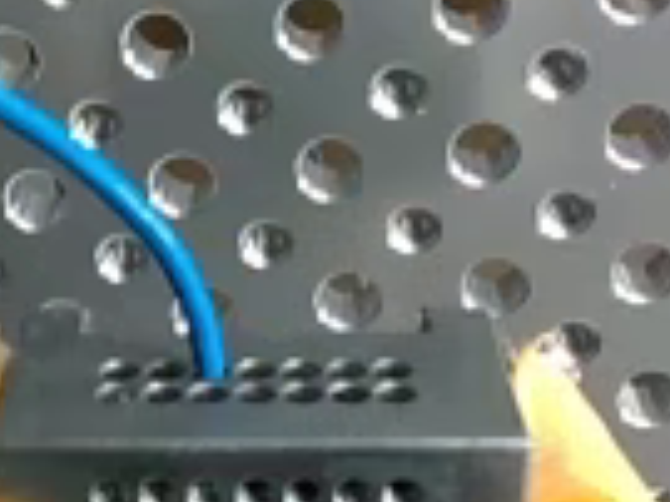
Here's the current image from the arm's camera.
what depth is the grey connector block near [265, 484] at
Report lengths in mm. A rough figure will do. Number only.
115
Please report the distance between the lens and point [47, 196]. Report lengths in mm. A rough figure will do. Number only.
202
How far away does point [161, 410] sit from the point where this was shot? Report lengths in mm. A rough figure will do. Number only.
115
Going by depth from the camera, is point [528, 17] the nearer one relative to point [454, 429]?
No
Give me the depth of point [339, 285]. Report lengths in mm. A rough figure will do. Number only.
211
